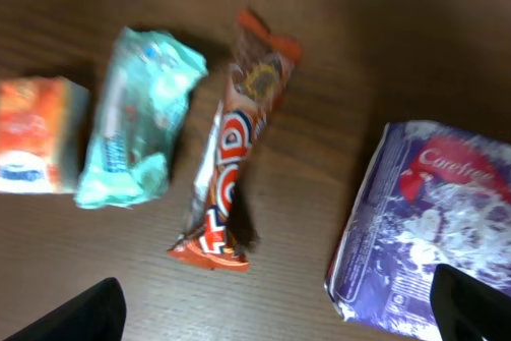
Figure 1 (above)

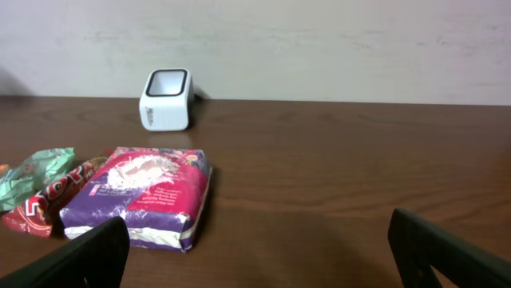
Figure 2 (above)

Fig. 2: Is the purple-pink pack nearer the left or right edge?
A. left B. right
A. left
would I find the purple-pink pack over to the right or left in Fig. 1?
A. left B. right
B. right
